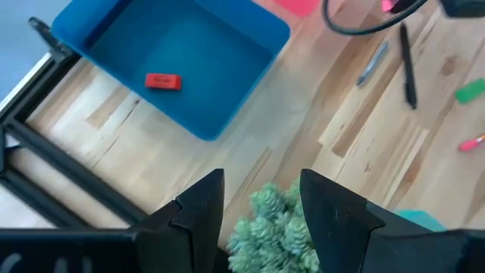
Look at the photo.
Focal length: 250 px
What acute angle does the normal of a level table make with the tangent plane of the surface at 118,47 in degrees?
89
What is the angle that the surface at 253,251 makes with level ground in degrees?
34
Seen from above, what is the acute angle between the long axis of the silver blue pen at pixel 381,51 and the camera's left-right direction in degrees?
54
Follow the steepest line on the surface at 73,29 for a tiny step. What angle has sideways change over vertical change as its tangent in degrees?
2
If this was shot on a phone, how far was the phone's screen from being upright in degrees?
81
